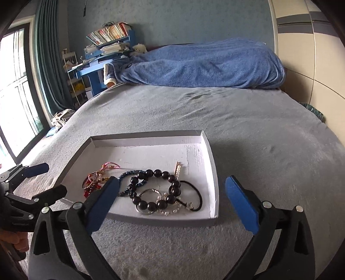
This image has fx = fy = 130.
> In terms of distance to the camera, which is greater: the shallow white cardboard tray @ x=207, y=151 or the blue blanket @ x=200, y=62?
the blue blanket
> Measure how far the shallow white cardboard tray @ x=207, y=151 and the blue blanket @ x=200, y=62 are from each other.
31.4 inches
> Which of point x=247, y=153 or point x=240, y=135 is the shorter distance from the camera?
point x=247, y=153
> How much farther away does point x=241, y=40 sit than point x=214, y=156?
19.8 inches
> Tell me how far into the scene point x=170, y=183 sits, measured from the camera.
8.6 inches
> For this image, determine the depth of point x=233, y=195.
3.7 inches
